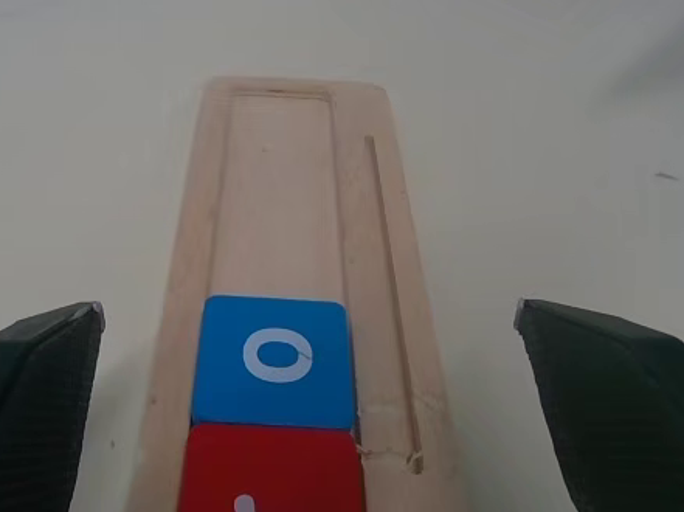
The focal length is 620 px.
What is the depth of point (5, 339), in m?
0.079
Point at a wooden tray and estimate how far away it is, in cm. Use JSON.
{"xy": [295, 205], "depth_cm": 16.7}
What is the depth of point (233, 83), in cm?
20.9
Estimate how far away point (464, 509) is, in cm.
10.5
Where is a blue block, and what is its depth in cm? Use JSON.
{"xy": [273, 357], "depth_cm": 12.3}
